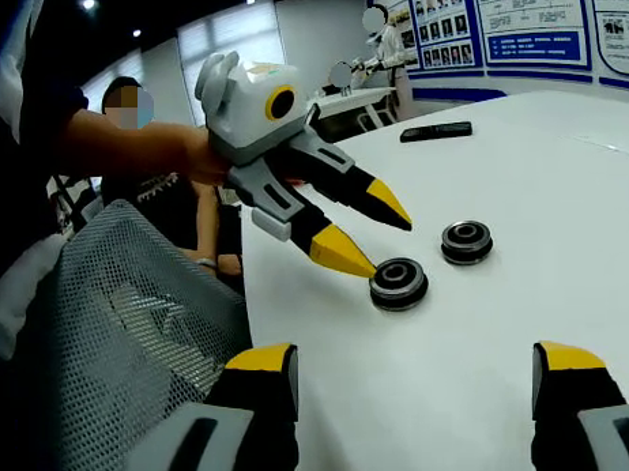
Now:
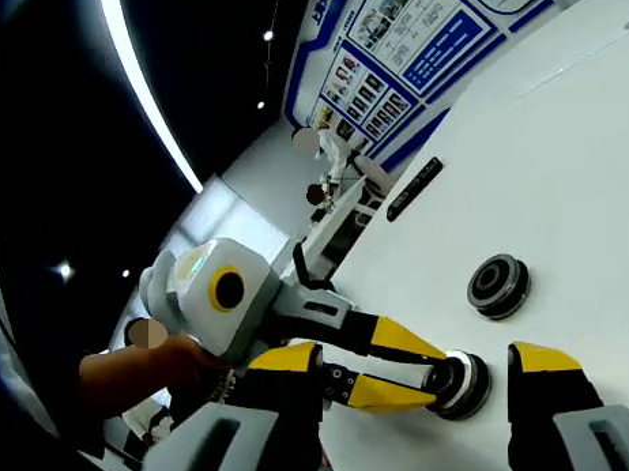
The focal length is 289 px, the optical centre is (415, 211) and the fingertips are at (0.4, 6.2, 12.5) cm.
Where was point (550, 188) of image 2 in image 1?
[541, 211]
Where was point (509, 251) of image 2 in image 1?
[488, 225]
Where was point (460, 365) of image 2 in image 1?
[413, 272]
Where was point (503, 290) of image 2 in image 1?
[469, 245]
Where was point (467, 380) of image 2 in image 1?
[411, 286]
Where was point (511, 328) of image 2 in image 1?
[457, 274]
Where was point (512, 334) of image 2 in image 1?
[455, 277]
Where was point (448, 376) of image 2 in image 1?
[400, 273]
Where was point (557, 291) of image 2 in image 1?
[501, 272]
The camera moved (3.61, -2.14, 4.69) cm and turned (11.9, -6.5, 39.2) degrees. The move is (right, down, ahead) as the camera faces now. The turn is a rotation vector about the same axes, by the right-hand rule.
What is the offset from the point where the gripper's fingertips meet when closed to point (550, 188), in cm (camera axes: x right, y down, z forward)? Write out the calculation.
Same point in image 1: (541, 211)
Lens distortion: too large to triangulate
Estimated depth ≈ 22.6 cm
Right of the camera ≈ 11.5 cm
Down from the camera ≈ -1.9 cm
Offset = (right, down, depth) − fingertips = (11.5, -1.9, 22.6) − (0.4, 6.2, 12.5) = (11.1, -8.1, 10.1) cm
Would closing now pinch that exact spot? no
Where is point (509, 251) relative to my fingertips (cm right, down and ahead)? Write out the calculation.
Same point in image 1: (488, 225)
Lens distortion: too large to triangulate
Estimated depth ≈ 21.8 cm
Right of the camera ≈ 7.5 cm
Down from the camera ≈ 3.1 cm
Offset = (right, down, depth) − fingertips = (7.5, 3.1, 21.8) − (0.4, 6.2, 12.5) = (7.1, -3.1, 9.3) cm
Would closing now pinch that exact spot? no
